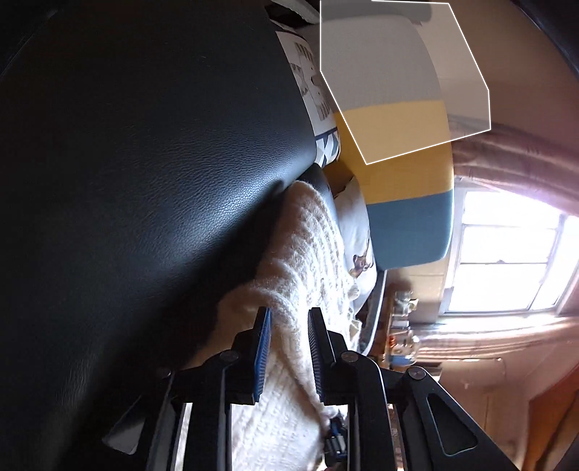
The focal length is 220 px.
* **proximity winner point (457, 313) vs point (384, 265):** Point (384, 265)
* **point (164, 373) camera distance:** 0.07 metres
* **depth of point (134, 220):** 0.08 metres
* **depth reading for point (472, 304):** 1.35 metres
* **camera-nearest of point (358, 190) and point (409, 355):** Point (358, 190)
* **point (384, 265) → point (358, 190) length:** 0.44 metres
